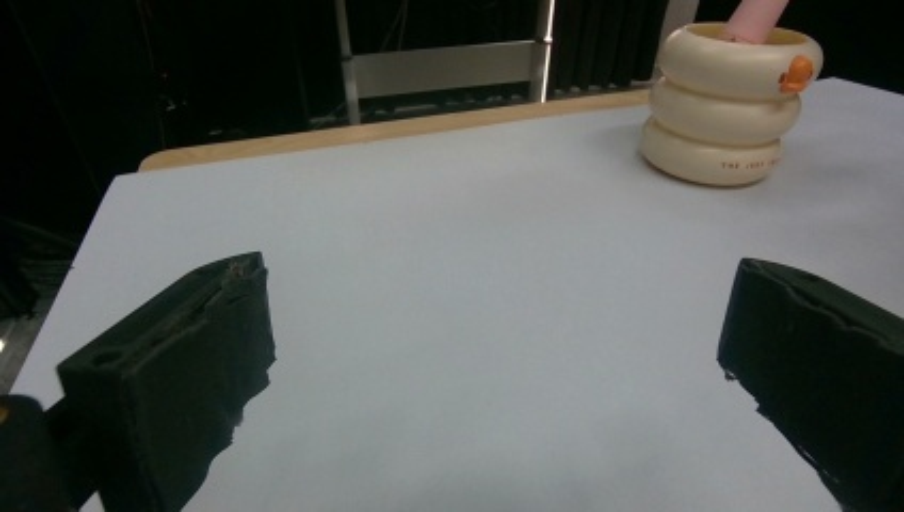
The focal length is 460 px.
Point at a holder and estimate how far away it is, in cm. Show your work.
Pixel: (732, 101)
Endpoints: (659, 79), (794, 124)
Size in the image = √((794 − 659)² + (124 − 79)²) = 142 px
Real size ≈ 9.7 cm
Distance = focal length × real size / size in the image = 460 × 9.7 / 142 = 31.4 cm
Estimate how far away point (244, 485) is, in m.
0.167
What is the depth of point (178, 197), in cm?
33.4
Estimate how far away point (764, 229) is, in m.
0.302
